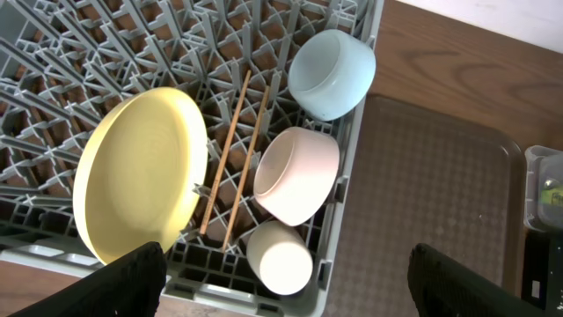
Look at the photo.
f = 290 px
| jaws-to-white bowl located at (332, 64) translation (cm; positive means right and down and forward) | [5.7, -2.5, 27.2] |
